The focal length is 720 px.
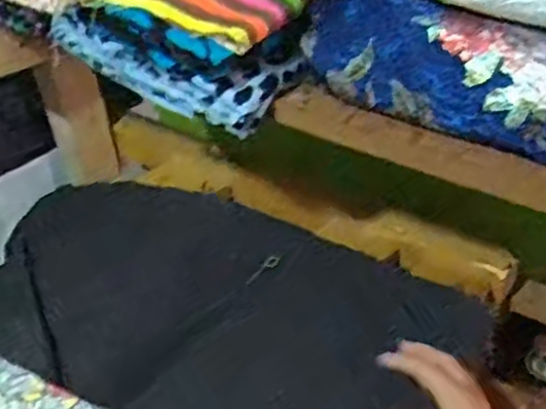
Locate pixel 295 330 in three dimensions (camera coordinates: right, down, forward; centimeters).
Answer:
(2.3, 12.2, 70.3)

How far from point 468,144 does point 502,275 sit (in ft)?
0.788

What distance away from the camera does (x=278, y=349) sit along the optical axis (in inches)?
27.58

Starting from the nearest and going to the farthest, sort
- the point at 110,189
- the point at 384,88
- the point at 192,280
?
the point at 384,88
the point at 192,280
the point at 110,189

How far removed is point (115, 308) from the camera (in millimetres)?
749

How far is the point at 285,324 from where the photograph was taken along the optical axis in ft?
2.331

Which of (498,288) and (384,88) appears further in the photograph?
(498,288)

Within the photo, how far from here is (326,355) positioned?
0.676 metres

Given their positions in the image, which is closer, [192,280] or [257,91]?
[257,91]

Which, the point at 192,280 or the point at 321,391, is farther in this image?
the point at 192,280

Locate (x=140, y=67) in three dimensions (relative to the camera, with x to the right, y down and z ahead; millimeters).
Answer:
(-103, -109, 599)

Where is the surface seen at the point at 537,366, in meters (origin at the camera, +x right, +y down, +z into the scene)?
(0.314, 0.193, 0.826)

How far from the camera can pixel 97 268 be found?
2.565ft

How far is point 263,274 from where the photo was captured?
0.744m

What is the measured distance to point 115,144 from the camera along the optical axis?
3.155 ft

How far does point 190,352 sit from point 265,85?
0.282 m

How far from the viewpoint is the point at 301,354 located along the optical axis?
0.688 meters

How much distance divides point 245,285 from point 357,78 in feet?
0.938

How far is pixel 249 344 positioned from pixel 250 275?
0.074 meters

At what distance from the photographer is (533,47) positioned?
46.9 cm

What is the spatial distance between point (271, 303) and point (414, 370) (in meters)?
0.230

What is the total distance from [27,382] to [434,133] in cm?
39.4

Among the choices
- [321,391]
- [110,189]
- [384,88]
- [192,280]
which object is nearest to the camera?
[384,88]
